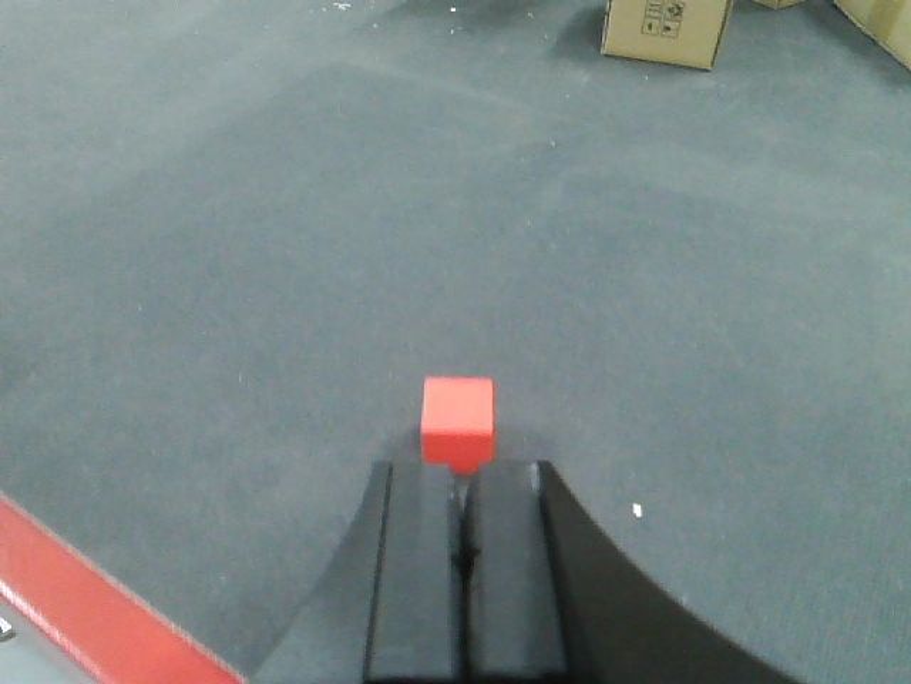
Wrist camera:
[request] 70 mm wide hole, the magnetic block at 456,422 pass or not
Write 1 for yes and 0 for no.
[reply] 1
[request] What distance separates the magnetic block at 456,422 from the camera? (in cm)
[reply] About 34.7 cm.
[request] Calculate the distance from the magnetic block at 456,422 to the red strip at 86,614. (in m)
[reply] About 0.183 m.
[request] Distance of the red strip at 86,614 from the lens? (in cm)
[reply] About 30.9 cm.
